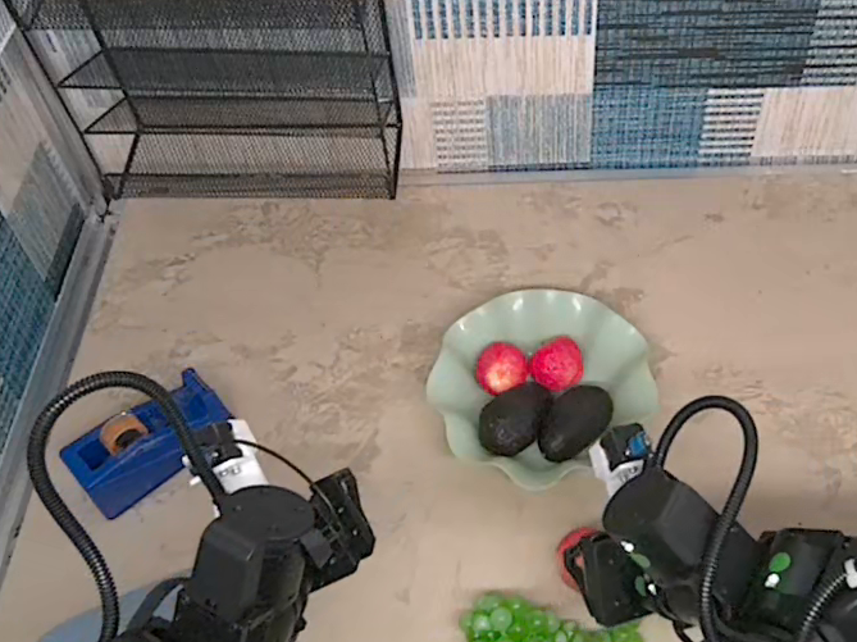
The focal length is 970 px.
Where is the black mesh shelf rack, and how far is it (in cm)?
(204, 51), 113.2 cm
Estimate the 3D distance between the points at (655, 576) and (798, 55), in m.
0.71
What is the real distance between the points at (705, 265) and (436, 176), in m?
0.37
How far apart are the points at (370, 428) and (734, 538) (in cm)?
45.9
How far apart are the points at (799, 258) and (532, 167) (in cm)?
35.9
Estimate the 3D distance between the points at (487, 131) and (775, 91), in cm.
35.9
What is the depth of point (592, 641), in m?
0.83
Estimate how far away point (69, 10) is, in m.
1.02
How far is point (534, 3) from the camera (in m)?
1.09
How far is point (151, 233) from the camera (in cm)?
119.3
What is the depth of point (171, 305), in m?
1.12
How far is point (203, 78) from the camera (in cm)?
115.4
